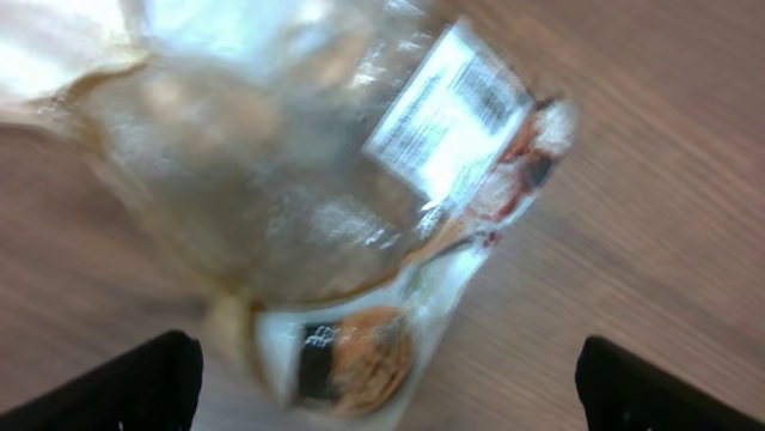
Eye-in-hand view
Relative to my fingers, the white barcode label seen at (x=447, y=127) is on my right.
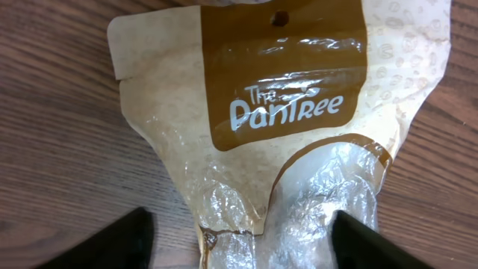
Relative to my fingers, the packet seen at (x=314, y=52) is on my right.
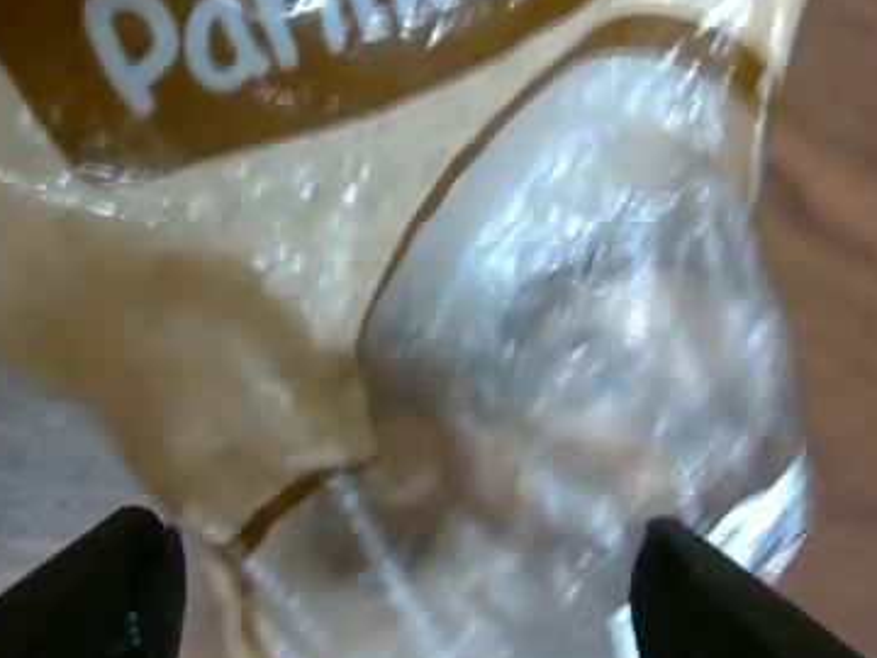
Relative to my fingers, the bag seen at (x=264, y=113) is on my left.
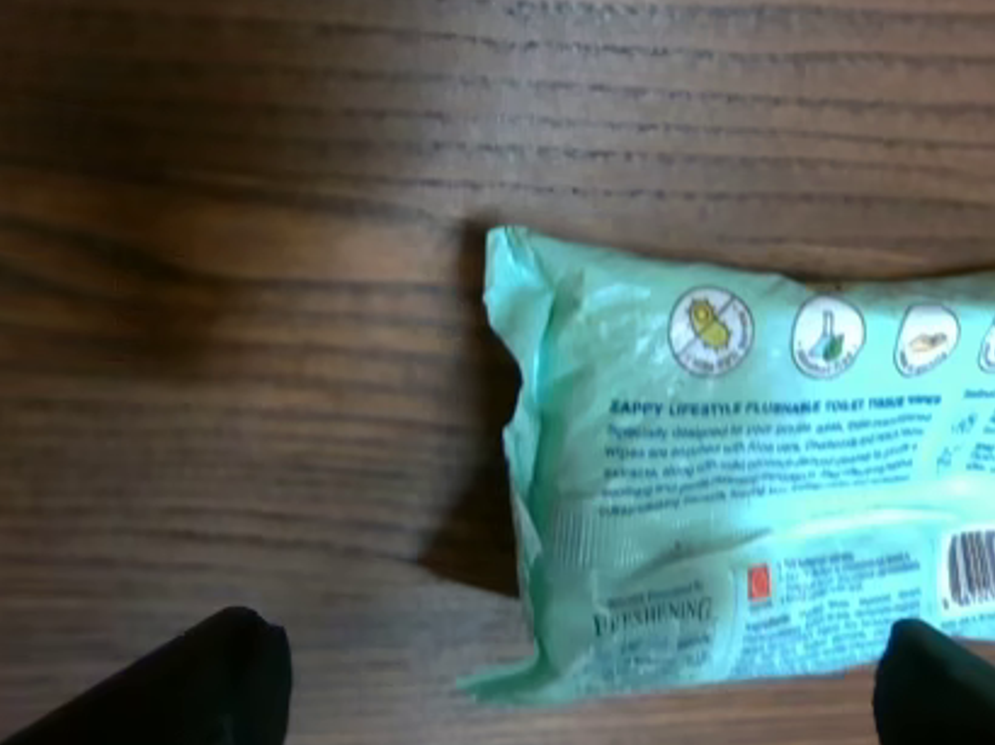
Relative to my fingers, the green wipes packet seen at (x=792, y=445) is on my right.
